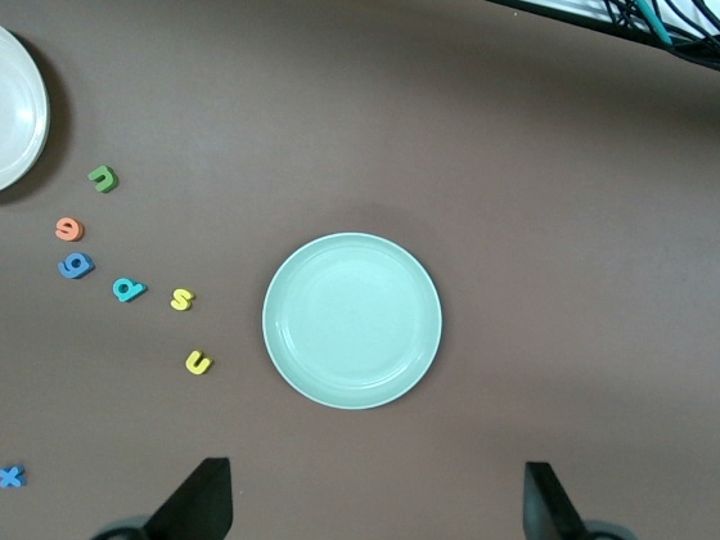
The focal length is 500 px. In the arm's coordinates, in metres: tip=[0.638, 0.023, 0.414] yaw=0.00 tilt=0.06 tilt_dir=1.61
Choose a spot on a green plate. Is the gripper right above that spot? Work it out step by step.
Green plate: pixel (352, 318)
Going straight down, the gripper lands at: (402, 323)
Error right in the picture ≈ -0.058 m
Error up in the picture ≈ 0.006 m
Picture right, in the arm's axes = (cos(yaw), sin(yaw)) = (cos(0.00), sin(0.00)) = (1.000, 0.000)
Picture up, in the arm's axes = (-sin(yaw), cos(yaw)) = (0.000, 1.000)
Move = error right · picture right + error up · picture up = -0.058 · (1.000, 0.000) + 0.006 · (0.000, 1.000) = (-0.058, 0.006) m
Target = tip + move = (0.638, 0.023) + (-0.058, 0.006) = (0.580, 0.029) m
Length of the move = √((-0.058)² + 0.006²) = 0.058 m
Lined up (within 0.02 m)? 0.058 ≥ 0.02, so no
